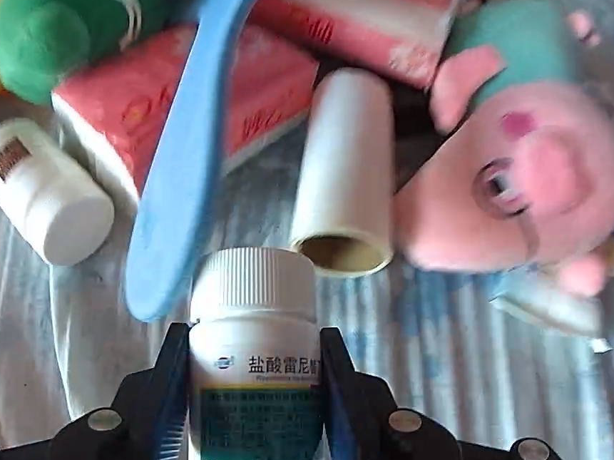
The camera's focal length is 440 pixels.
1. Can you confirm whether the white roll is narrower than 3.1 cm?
no
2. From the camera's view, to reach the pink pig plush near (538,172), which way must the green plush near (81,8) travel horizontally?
right
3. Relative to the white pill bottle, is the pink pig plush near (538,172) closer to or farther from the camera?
farther
